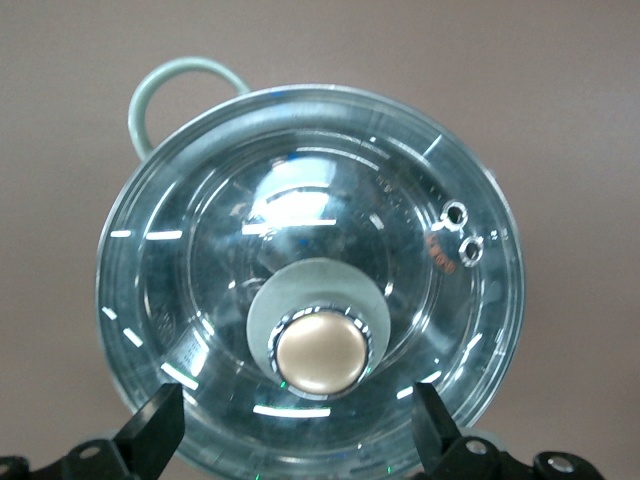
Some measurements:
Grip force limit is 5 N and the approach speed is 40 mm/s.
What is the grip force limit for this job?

The grip force limit is 5 N.

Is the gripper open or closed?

It is open

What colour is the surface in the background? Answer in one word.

Brown

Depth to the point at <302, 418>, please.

about 27.0 centimeters

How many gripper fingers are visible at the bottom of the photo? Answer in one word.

Two

